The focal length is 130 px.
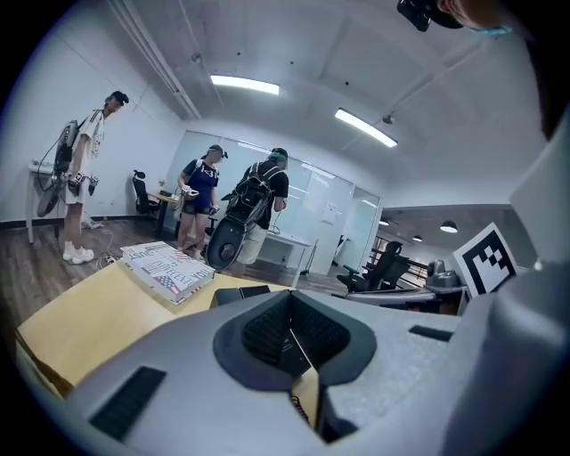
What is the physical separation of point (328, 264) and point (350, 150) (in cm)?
293.9

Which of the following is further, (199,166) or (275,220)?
(275,220)

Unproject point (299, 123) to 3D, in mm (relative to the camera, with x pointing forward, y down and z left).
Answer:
(2773, -2478, -313)

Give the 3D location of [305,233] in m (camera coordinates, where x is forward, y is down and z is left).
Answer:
(2.979, 0.174, -0.411)

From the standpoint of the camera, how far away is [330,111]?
88.15 inches

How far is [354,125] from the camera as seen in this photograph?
5.819 ft

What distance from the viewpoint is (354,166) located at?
10.041 ft

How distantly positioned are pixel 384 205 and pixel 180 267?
4273 millimetres

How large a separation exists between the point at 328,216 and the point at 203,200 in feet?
8.29

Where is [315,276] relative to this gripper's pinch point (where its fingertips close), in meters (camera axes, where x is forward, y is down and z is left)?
(2.668, 1.044, -0.622)

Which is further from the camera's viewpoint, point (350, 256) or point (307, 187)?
point (350, 256)

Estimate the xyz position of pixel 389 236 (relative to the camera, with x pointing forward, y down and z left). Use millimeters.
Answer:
(4157, 377, -3710)

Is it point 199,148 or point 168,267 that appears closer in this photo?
point 168,267

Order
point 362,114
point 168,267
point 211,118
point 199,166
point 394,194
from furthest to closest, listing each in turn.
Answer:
1. point 394,194
2. point 211,118
3. point 362,114
4. point 199,166
5. point 168,267

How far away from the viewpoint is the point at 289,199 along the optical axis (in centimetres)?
289.1

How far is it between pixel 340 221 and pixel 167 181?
4.24 metres

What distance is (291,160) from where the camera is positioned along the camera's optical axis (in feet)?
9.38

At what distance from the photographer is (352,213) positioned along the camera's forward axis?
3268 millimetres

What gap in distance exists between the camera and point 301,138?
9.304ft

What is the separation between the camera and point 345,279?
5.661ft

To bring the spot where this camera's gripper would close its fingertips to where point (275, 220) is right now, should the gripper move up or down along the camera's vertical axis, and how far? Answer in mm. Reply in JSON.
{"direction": "up", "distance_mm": 173}

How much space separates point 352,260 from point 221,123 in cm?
484.0

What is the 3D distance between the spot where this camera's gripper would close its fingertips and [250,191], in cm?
113.4

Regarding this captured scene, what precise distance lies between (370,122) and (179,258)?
11.637ft

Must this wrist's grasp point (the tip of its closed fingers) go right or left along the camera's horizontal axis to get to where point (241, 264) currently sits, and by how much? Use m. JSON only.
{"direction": "left", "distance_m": 0.448}

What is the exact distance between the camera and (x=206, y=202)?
5.440ft

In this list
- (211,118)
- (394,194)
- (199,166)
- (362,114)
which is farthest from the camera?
(394,194)
